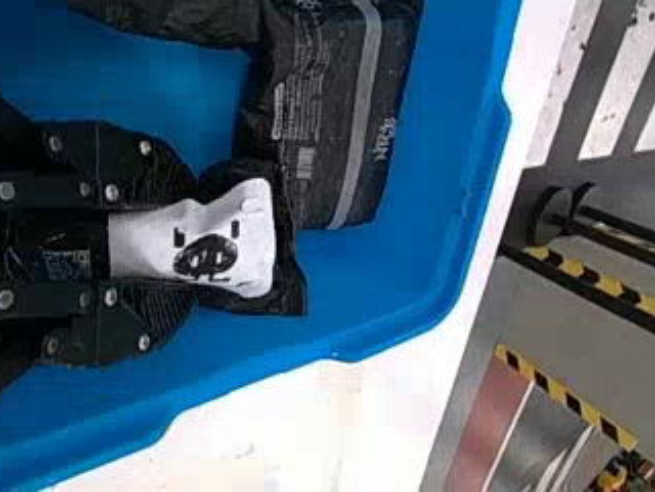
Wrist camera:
Query: Let me know the depth of the spot at pixel (514,242).
Result: 209 centimetres
Query: How far from the camera would you say the spot at pixel (608,347) is?
Result: 209 centimetres
Query: How much greater is the camera distance to the spot at pixel (641,70) than to the spot at pixel (437,269)?
Result: 180 centimetres
Query: What is the distance between the camera and the spot at pixel (619,363)?
Result: 207 centimetres
Query: Need depth of the spot at pixel (525,419) from the camera.
Result: 346 centimetres
